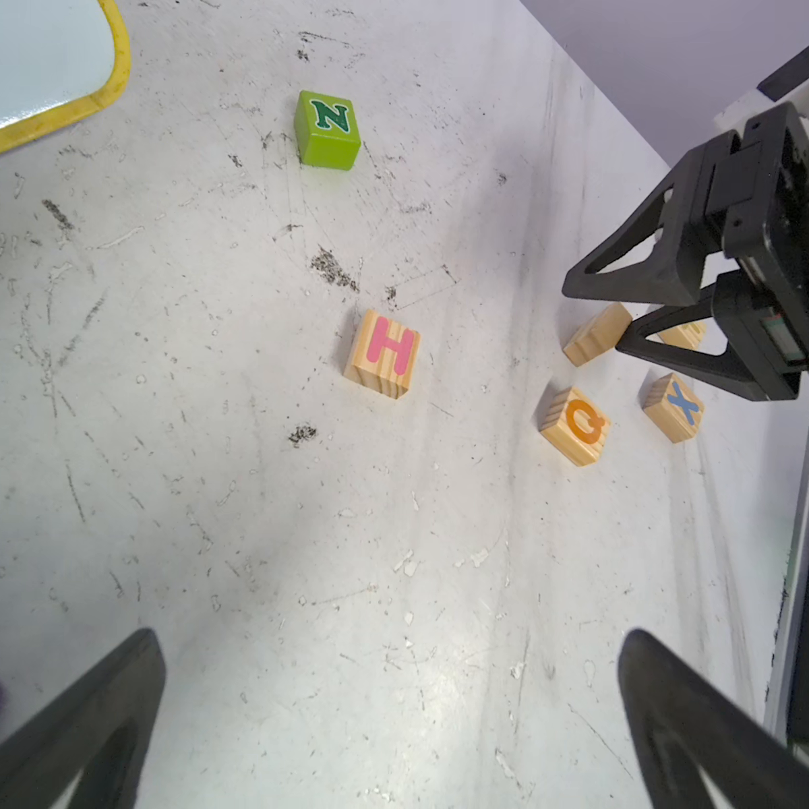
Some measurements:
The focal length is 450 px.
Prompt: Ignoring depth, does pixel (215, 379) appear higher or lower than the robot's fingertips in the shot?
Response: higher

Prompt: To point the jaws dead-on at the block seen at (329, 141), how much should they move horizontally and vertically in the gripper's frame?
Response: left by 36 mm, then up by 93 mm

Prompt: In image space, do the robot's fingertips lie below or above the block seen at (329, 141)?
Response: below

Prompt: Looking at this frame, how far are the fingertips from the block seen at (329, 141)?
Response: 231 mm

